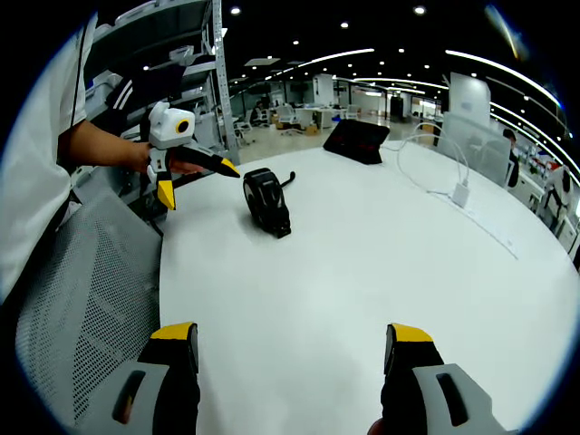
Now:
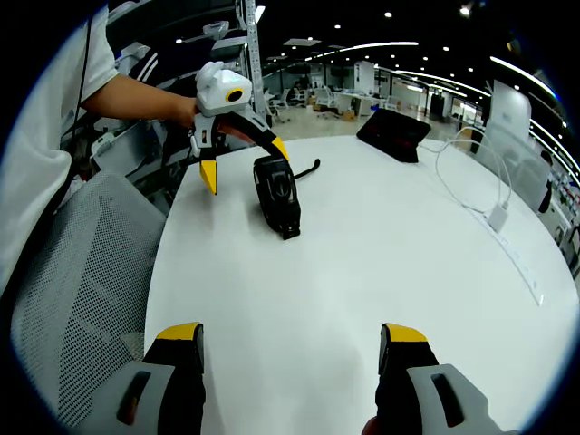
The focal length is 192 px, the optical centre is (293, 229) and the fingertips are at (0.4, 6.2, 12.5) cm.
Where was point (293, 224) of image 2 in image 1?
[284, 224]
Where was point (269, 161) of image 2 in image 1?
[258, 174]
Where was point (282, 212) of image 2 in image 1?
[274, 215]
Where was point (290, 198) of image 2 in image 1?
[279, 203]
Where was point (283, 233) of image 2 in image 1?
[276, 232]
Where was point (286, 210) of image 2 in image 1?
[277, 213]
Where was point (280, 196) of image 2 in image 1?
[273, 200]
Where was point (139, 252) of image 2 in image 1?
[142, 270]
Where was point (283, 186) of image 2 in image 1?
[273, 192]
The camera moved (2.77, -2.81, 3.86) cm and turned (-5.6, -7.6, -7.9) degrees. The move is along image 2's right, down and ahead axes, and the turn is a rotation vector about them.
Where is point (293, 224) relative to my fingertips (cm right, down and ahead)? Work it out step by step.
Same point in image 1: (284, 224)
Lens distortion: small
With the camera's turn undone = (284, 224) rotated by (5.6, 7.6, 7.9) degrees = (312, 206)
Parallax in x = 312 - 293 = 19 px
Pixels from centre = 312 - 293 = 19 px
Depth = (focal length × move right - pixels from centre × move ahead) / parallax = (192 × 2.77 - 19 × 3.86) / 19 = (531.84 - 73.34) / 19 = 458.5 / 19 = 24.1 cm
Right of the camera = (x - centre x) × depth / focal length = (293 - 293) × 24.1 / 192 = 0.0 cm
Down from the camera = (y - centre y) × depth / focal length = (224 - 229) × 24.1 / 192 = -0.6 cm
Offset = (right, down, depth) - fingertips = (0.0, -0.6, 24.1) - (0.4, 6.2, 12.5) = (-0.4, -6.8, 11.6) cm
Between the fingers? no
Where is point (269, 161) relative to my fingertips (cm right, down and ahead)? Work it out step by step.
Same point in image 1: (258, 174)
Lens distortion: small
With the camera's turn undone = (258, 174) rotated by (5.6, 7.6, 7.9) degrees = (292, 151)
Parallax in x = 292 - 269 = 23 px
Pixels from centre = 292 - 293 = -1 px
Depth = (focal length × move right - pixels from centre × move ahead) / parallax = (192 × 2.77 - (-1) × 3.86) / 23 = (531.84 - (-3.86)) / 23 = 535.7 / 23 = 23.3 cm
Right of the camera ≈ -3.0 cm
Down from the camera ≈ -8.7 cm
Offset = (right, down, depth) - fingertips = (-3.0, -8.7, 23.3) - (0.4, 6.2, 12.5) = (-3.4, -14.9, 10.8) cm
Between the fingers? no
